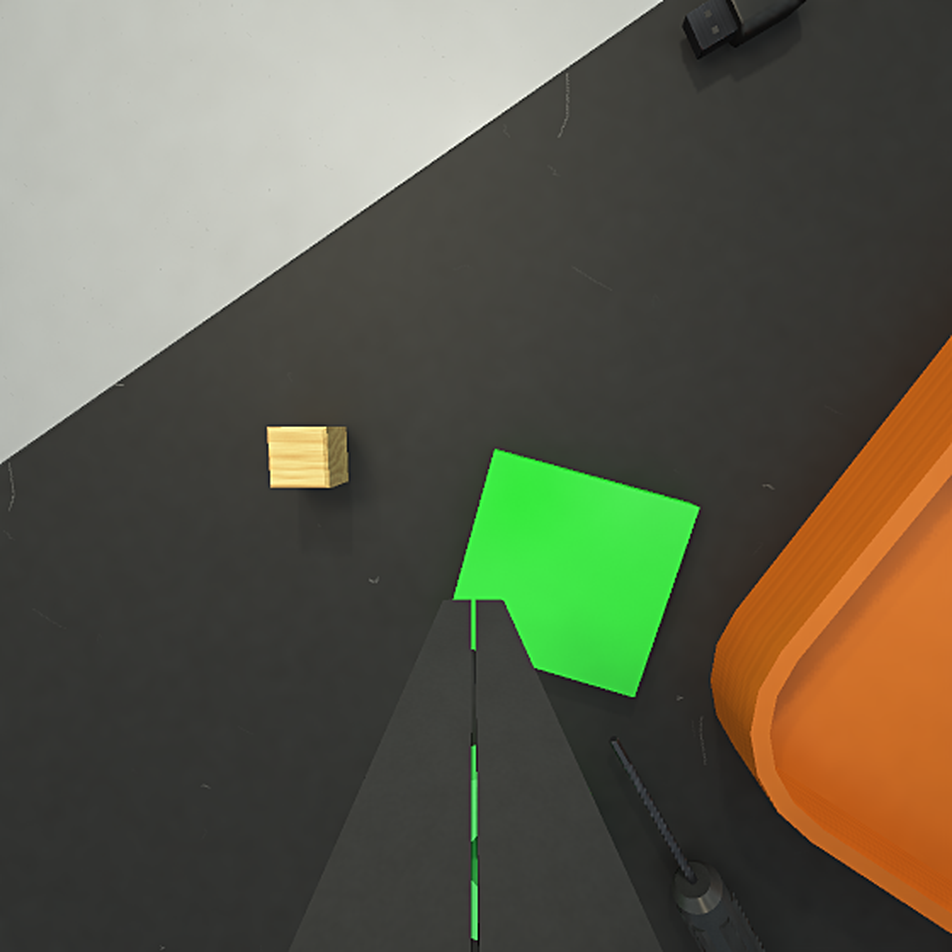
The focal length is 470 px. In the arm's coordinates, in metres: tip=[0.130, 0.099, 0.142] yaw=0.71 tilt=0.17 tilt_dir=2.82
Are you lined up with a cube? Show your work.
Cube: at (308, 456)
Where the gripper would land: (487, 546)
Error right in the picture ≈ -0.060 m
Error up in the picture ≈ 0.033 m
Picture right, in the arm's axes = (cos(yaw), sin(yaw)) = (cos(0.71), sin(0.71)) = (0.758, 0.652)
Picture up, in the arm's axes = (-sin(yaw), cos(yaw)) = (-0.652, 0.758)
Move = error right * picture right + error up * picture up = -0.060 * (0.758, 0.652) + 0.033 * (-0.652, 0.758) = (-0.067, -0.014) m
Target = tip + move = (0.130, 0.099) + (-0.067, -0.014) = (0.063, 0.085) m
Distance to move = sqrt((-0.067)^2 + (-0.014)^2) = 0.068 m
Lined up (within 0.02 m)? 0.068 >= 0.02, so no
